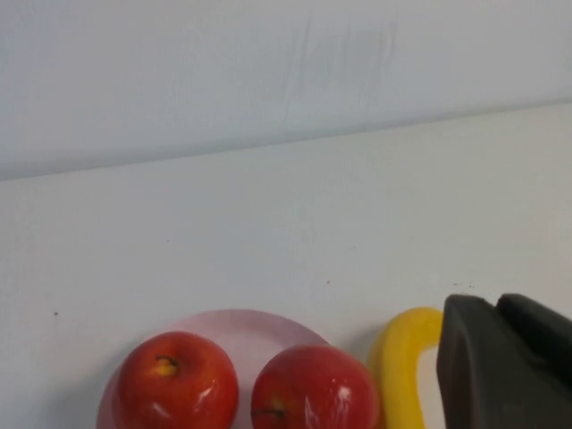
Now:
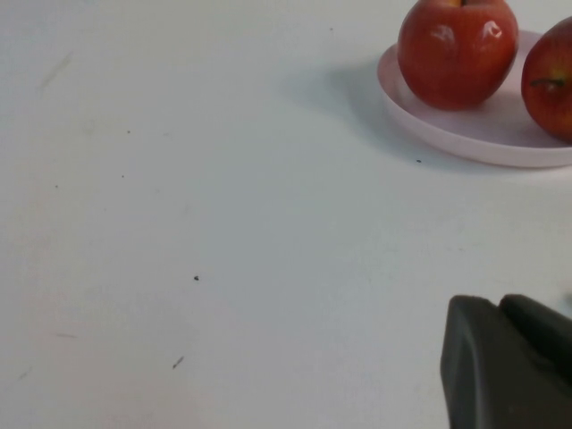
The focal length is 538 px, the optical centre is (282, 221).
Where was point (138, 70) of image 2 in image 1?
out of view
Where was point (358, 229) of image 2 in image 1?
out of view
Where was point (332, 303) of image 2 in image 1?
out of view
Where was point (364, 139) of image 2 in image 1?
out of view
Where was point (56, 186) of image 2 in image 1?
out of view
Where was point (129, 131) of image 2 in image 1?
out of view
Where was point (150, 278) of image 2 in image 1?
out of view
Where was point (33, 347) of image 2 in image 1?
out of view
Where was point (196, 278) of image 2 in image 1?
out of view
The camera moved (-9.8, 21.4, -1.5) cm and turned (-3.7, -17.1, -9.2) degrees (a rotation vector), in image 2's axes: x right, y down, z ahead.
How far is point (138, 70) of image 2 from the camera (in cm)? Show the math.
In image 1: out of view, so can't triangulate
Estimated depth: about 46.6 cm
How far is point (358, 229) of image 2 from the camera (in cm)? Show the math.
In image 1: out of view, so can't triangulate
Estimated depth: about 30.6 cm
